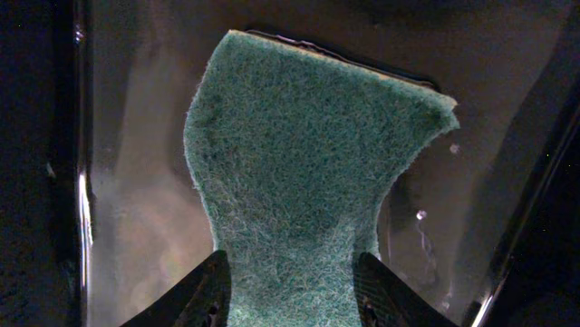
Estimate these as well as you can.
Centering the tool tip on the green sponge at pixel (x=308, y=163) calls for a sideways translation of 0.007m right.
As shown by the wrist cam, the gripper reaches the green sponge at pixel (x=308, y=163) in aim by moving up.
Along where the gripper points, the separation between its tips and the green sponge at pixel (x=308, y=163) is 0.022m.
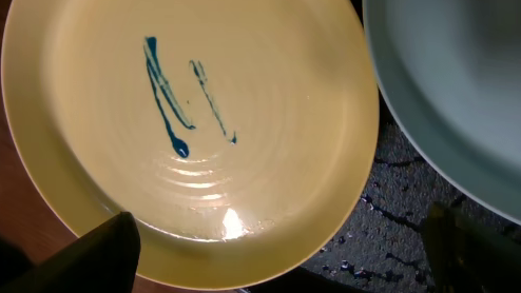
Centering the tool tip on the mint plate at pixel (x=486, y=81) calls for a sideways translation of 0.084m right.
As shown by the wrist cam, the gripper reaches the mint plate at pixel (x=486, y=81) in aim by moving up.
Along where the gripper points, the separation between its tips and the mint plate at pixel (x=486, y=81) is 0.055m.
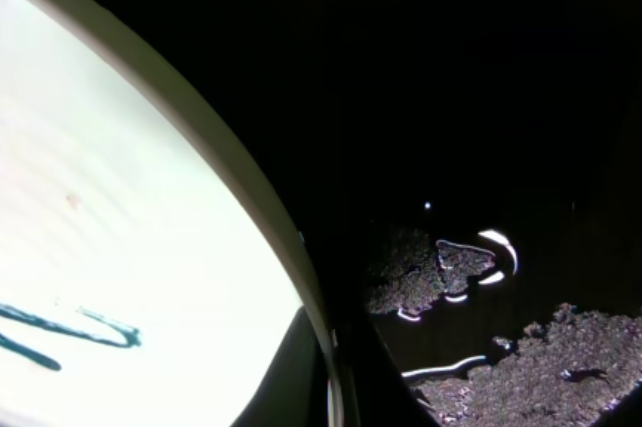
Centering the tool tip on the plate at pixel (x=43, y=199) calls for a sideways translation of 0.062m left.
As shown by the wrist cam, the gripper reaches the plate at pixel (x=43, y=199) in aim by moving up.
Along where the gripper points, the separation between its tips and the plate at pixel (x=43, y=199) is 0.023m.
